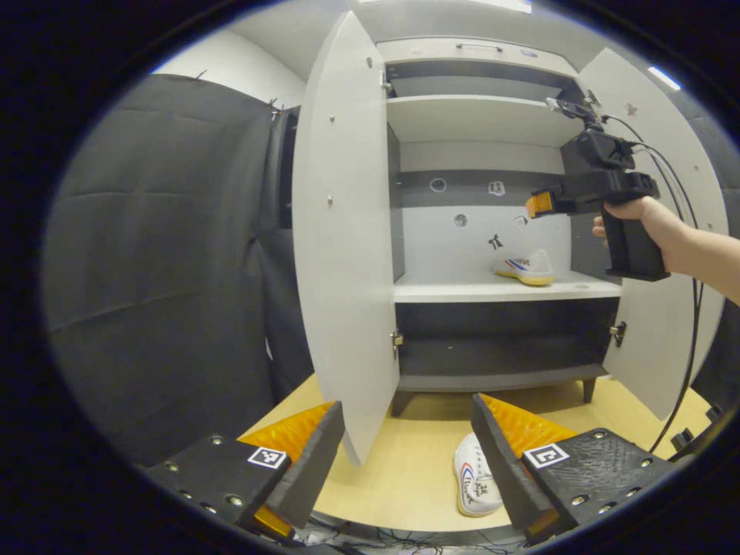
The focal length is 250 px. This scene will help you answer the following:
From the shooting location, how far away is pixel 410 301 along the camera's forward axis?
1.327 ft

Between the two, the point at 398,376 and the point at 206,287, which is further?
the point at 206,287

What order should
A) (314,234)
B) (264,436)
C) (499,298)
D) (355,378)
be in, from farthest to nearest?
1. (499,298)
2. (355,378)
3. (314,234)
4. (264,436)

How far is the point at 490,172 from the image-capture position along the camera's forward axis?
557mm

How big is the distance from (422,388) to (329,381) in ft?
0.92

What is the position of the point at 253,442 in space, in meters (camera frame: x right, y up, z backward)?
(-0.062, -0.090, -0.086)

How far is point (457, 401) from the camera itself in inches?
18.95

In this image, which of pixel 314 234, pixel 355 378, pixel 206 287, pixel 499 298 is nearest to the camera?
pixel 314 234

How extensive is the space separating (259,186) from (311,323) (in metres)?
0.94

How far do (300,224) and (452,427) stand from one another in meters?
0.50

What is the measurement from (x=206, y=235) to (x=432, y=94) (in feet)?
3.02

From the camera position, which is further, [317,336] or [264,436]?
[317,336]

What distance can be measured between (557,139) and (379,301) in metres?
0.69

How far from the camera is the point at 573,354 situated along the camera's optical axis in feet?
1.26

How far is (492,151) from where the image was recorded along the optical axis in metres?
0.55

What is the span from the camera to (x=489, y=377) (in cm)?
39.6

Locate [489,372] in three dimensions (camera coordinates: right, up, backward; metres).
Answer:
(0.229, -0.216, -0.410)

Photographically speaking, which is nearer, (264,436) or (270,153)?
(264,436)

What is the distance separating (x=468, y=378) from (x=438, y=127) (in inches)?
26.44

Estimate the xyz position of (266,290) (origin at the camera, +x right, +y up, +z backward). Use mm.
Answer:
(-419, -56, -929)

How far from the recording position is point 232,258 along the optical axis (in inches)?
30.86

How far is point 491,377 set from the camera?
1.295 feet

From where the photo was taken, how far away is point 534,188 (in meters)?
0.53
